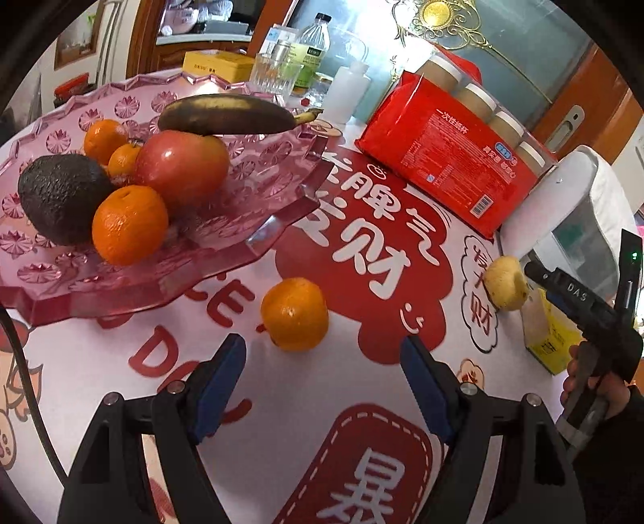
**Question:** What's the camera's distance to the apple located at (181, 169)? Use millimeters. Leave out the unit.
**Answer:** 115

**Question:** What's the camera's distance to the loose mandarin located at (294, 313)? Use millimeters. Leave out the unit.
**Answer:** 122

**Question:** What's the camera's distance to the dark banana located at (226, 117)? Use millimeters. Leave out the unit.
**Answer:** 121

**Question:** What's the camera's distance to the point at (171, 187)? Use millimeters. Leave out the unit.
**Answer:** 116

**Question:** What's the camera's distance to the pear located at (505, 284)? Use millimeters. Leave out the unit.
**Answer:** 239

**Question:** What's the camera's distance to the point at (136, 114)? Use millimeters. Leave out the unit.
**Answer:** 161

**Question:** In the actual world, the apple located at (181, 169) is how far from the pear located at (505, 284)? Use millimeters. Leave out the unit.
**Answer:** 335

